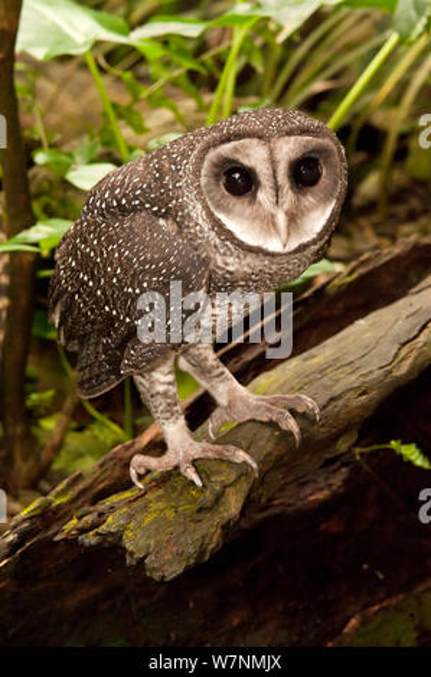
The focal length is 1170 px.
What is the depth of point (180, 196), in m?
0.85
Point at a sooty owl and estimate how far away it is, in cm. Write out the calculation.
Location: (201, 245)
Edges: (131, 476), (281, 110)
Size in the image = sqrt((281 - 131)^2 + (476 - 110)^2) = 396 px
Real size ≈ 29.0 cm
Depth = focal length * real size / size in the image = 1170 * 29.0 / 396 = 85.7 cm
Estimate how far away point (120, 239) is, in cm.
88.5
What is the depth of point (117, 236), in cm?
88.9
